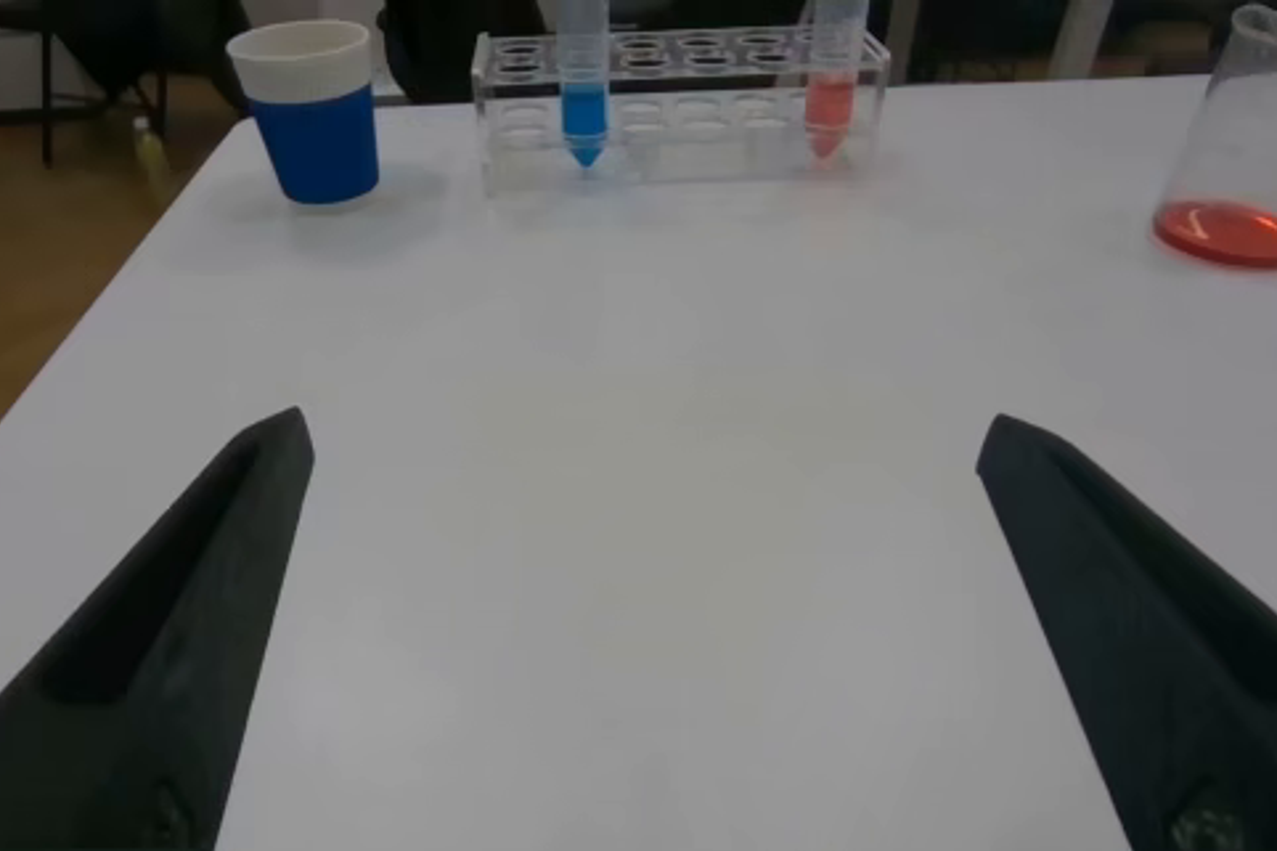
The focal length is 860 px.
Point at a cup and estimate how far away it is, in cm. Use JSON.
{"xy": [303, 62], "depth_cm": 44.1}
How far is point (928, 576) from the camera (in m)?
0.290
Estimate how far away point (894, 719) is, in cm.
25.0
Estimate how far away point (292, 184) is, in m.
0.499
